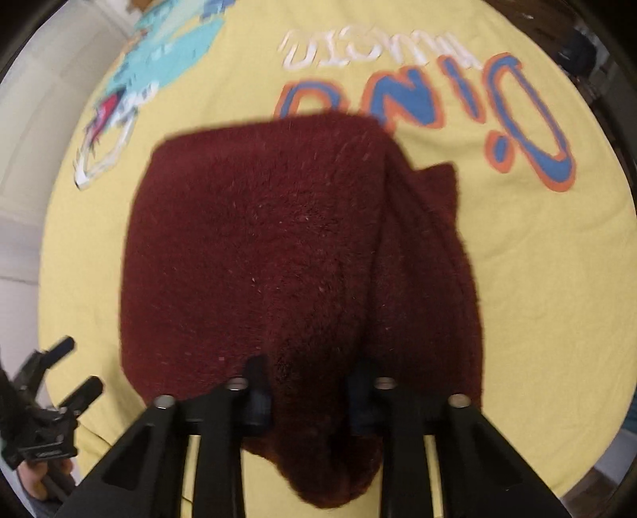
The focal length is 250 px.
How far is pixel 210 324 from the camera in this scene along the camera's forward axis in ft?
0.45

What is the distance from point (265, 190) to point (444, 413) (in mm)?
132

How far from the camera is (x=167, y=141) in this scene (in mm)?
181

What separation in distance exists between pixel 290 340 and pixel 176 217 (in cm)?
12.0

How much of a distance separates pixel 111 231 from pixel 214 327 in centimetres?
27.6

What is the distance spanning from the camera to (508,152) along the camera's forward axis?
153 mm

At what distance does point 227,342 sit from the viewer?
133mm

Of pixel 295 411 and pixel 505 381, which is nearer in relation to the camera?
pixel 295 411

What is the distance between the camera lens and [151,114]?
10.85 inches

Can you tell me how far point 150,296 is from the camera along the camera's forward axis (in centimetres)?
15.3

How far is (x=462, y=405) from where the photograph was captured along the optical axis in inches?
2.38

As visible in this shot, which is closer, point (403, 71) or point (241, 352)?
point (241, 352)

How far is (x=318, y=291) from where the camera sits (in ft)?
0.35

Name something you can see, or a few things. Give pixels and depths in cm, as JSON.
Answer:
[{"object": "maroon knit garment", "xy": [278, 247], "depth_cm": 12.0}]

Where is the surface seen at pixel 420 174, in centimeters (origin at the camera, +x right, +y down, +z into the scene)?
(6.8, -6.3, 13.8)

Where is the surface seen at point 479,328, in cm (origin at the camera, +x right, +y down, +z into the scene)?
(9.5, 3.1, 11.6)

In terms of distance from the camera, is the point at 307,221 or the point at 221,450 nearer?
the point at 221,450

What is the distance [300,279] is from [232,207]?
0.215 feet
